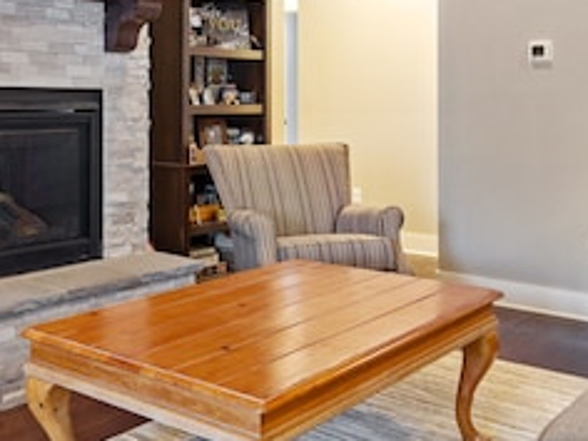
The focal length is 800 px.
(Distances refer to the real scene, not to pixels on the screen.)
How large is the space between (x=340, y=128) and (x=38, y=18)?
3325 mm

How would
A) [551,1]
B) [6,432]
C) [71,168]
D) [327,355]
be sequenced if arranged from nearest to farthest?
[327,355], [6,432], [71,168], [551,1]

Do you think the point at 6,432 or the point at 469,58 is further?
the point at 469,58

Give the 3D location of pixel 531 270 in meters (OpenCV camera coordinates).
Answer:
(1.24, 0.24, 4.68)

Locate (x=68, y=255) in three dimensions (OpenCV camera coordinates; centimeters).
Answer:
(-106, 16, 368)

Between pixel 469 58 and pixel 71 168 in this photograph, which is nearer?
pixel 71 168

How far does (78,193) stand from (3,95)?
632mm

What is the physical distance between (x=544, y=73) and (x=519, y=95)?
0.17 metres

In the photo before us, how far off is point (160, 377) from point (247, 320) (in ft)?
1.75

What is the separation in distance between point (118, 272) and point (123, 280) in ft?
0.35

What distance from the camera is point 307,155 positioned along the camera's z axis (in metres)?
4.47

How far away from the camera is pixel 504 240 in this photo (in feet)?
15.5

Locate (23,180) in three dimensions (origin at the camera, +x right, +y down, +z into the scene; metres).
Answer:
(-1.23, -0.18, 3.50)

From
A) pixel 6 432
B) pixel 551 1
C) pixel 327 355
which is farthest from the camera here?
pixel 551 1

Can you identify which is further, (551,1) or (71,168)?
(551,1)

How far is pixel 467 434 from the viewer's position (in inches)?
110

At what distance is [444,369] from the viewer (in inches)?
138

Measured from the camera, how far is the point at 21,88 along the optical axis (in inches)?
133

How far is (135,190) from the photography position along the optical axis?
3.94 metres

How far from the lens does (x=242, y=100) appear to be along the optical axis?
200 inches

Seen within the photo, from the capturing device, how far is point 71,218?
3712mm

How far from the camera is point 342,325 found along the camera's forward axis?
2388mm

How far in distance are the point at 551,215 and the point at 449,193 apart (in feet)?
1.84
